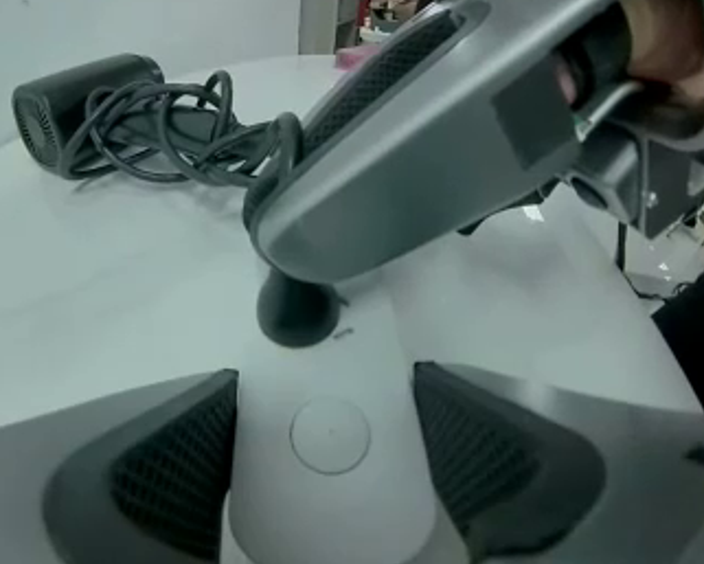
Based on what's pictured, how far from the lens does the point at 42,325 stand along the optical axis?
116 millimetres

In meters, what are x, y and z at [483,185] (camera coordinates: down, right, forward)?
(-0.018, 0.026, 0.061)

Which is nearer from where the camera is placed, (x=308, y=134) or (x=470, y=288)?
(x=308, y=134)

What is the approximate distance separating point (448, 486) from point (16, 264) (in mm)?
222

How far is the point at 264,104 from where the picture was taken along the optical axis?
319mm

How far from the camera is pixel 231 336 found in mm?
135

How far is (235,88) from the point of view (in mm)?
350

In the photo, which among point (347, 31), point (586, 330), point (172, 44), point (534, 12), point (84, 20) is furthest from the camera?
point (347, 31)

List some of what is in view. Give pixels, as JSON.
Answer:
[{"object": "white rounded plastic power strip", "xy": [334, 411]}]

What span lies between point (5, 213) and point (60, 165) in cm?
5.5

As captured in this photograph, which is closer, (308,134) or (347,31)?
(308,134)

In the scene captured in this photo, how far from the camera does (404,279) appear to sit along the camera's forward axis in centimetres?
17.2

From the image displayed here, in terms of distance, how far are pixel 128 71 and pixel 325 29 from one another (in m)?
1.05

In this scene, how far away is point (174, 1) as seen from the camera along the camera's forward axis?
345mm

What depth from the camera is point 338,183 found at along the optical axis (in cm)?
6.1

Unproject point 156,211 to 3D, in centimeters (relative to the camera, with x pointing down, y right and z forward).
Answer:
(-3.9, -11.9, 17.8)

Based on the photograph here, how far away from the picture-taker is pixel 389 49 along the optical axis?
92mm

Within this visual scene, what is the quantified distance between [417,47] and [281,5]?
1.00 m
